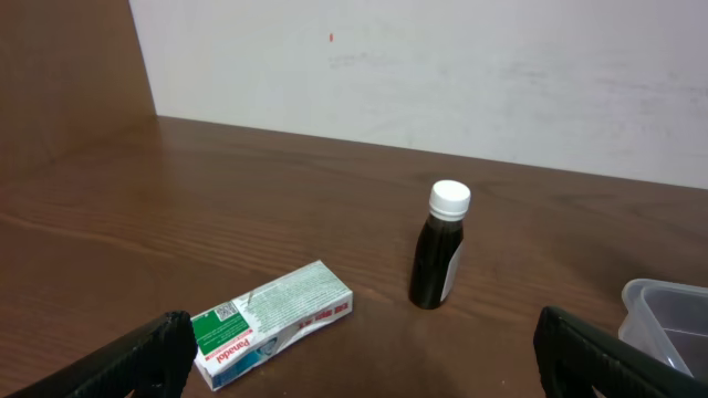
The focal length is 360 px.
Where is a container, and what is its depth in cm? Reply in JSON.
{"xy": [657, 338], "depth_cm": 17.9}
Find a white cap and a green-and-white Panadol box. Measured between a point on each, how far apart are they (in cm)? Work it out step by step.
White cap: pixel (450, 192), depth ≈ 27.0 cm
Green-and-white Panadol box: pixel (249, 327), depth ≈ 25.5 cm
Gap in the image plane ≈ 17.6 cm
Depth gap = 27.0 - 25.5 = 1.5 cm
Distance = √(gap in the image plane² + depth gap²) = √(17.6² + 1.5²) = 17.7 cm
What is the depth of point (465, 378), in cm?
26.4
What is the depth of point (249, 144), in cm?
60.7
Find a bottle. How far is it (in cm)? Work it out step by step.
Position in the image: (438, 248)
Edges: (418, 240), (461, 249)
Size in the image = √((461 - 418)² + (249 - 240)²) = 44 px
Real size ≈ 3.4 cm
Depth = focal length × real size / size in the image = 360 × 3.4 / 44 = 27.8 cm
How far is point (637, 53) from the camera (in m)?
0.472
